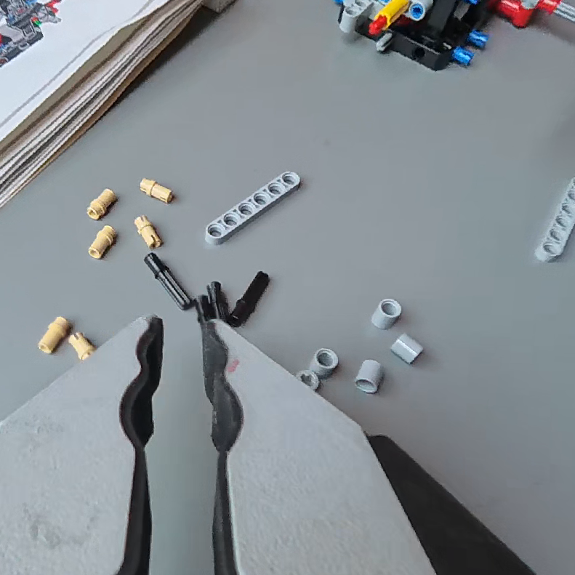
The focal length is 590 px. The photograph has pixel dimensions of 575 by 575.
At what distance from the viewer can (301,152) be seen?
0.255 metres

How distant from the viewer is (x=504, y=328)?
221mm

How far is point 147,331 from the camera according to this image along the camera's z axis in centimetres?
12.0

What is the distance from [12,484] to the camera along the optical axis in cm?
7.6

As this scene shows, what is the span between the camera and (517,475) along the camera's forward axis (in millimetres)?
188

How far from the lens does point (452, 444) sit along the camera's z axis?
19.0 cm
